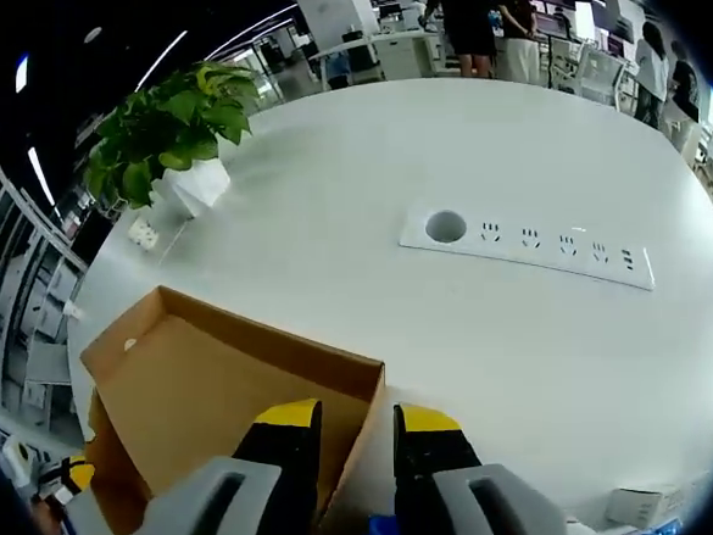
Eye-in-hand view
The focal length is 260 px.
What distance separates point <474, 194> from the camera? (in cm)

26.4 centimeters

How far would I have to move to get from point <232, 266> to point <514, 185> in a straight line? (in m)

0.371 meters

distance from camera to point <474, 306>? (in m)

0.194 meters

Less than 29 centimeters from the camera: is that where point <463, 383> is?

yes

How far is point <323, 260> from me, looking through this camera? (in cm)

27.1 centimeters

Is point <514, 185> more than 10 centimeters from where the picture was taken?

yes

